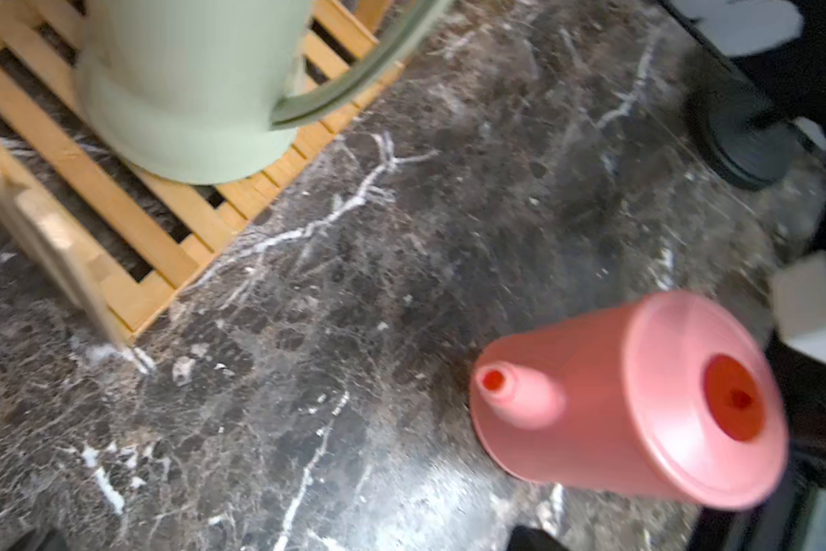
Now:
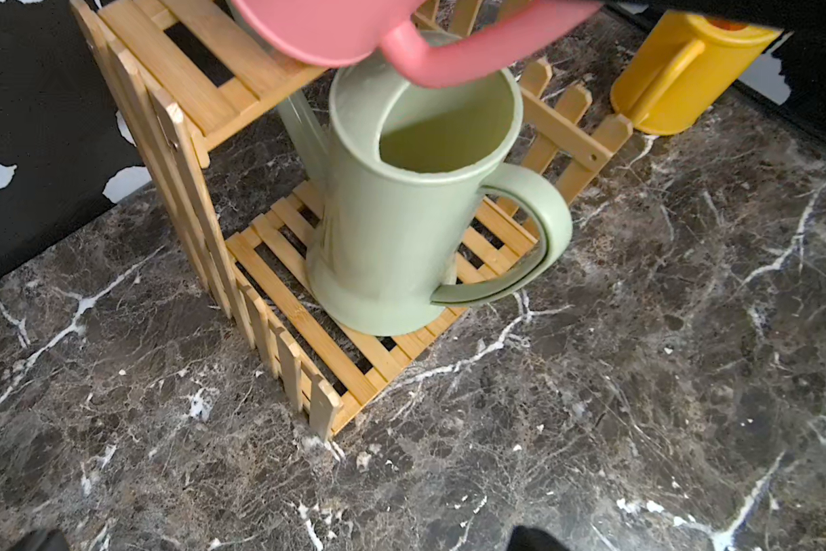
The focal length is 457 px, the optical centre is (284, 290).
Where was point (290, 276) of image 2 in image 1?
[56, 103]
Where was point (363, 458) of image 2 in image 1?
[183, 365]
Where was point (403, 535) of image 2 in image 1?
[242, 461]
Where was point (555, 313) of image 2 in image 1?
[421, 161]
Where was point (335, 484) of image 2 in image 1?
[141, 408]
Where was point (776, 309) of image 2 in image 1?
[623, 155]
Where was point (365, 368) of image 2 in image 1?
[181, 236]
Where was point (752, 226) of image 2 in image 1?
[603, 69]
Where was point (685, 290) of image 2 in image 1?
[548, 135]
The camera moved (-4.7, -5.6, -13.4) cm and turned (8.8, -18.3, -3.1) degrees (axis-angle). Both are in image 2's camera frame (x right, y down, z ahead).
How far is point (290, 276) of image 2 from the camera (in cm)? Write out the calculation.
Same point in image 1: (56, 103)
Lens distortion: small, but non-square pixels can throw off triangulation
Estimated depth ≈ 48.0 cm
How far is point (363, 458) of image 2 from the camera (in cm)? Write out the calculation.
Same point in image 1: (183, 365)
Lens distortion: small, but non-square pixels can throw off triangulation
Estimated depth ≈ 40.9 cm
